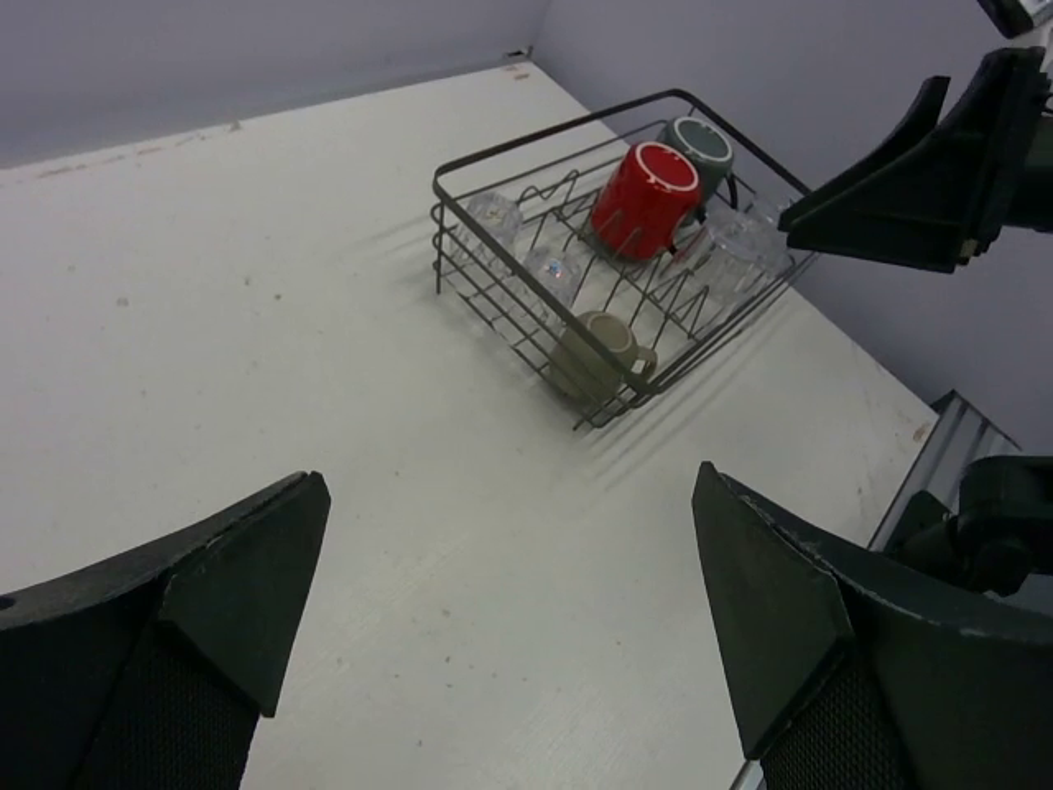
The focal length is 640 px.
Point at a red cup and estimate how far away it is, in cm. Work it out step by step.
Position in the image: (652, 190)
Edge pixels: (613, 250), (681, 153)
Size in pixels = √((681 - 613)² + (250 - 153)²) = 118 px
Real size ≈ 11.7 cm
Depth = focal length · real size / size in pixels = 640 · 11.7 / 118 = 63.5 cm
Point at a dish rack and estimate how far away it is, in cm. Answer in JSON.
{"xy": [553, 204], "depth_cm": 70.4}
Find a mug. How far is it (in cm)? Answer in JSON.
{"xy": [700, 140], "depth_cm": 69.0}
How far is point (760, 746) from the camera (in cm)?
11.0
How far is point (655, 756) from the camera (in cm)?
41.9
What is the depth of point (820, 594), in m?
0.090
